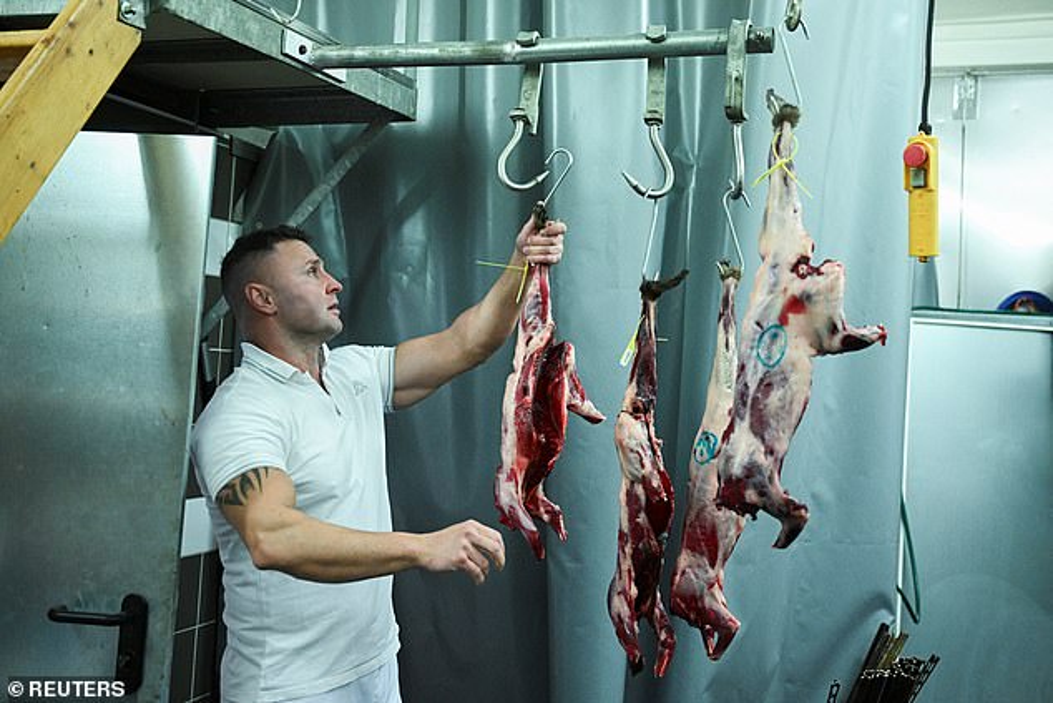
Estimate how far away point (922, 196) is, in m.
2.307
